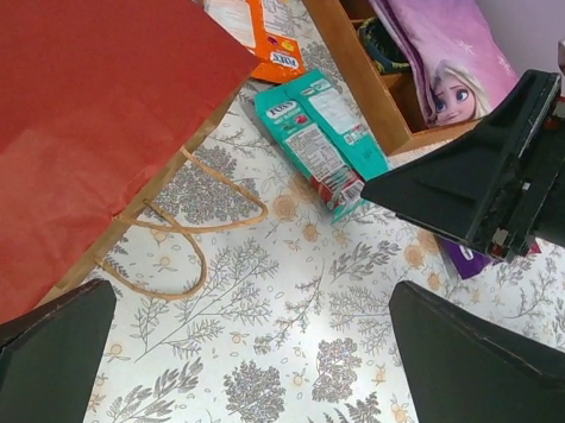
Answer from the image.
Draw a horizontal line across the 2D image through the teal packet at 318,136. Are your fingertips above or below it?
Below
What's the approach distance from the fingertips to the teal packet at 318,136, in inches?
About 13.3 in
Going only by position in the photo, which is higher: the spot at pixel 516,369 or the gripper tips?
The gripper tips
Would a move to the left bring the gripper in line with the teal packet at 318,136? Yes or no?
No
